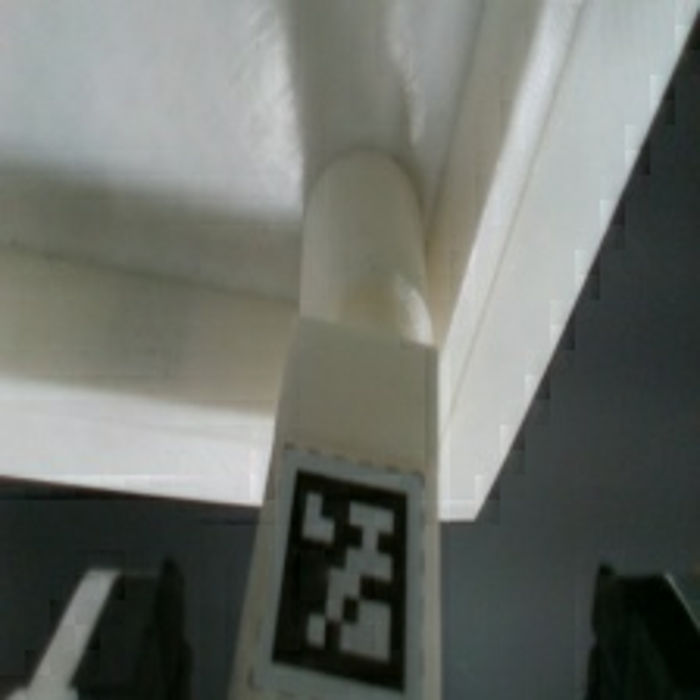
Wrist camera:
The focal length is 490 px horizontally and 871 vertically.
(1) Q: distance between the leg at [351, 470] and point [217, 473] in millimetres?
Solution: around 66 mm
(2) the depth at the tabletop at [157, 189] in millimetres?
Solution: around 128 mm
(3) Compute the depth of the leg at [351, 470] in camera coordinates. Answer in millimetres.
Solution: around 88 mm
